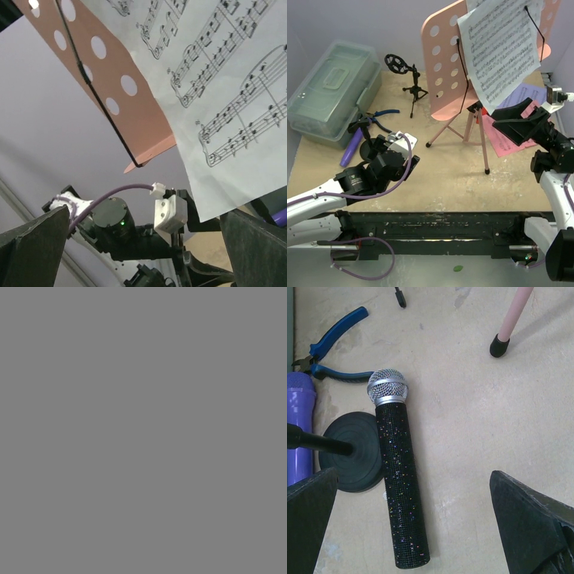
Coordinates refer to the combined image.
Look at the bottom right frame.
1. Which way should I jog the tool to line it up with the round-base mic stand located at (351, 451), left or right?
left
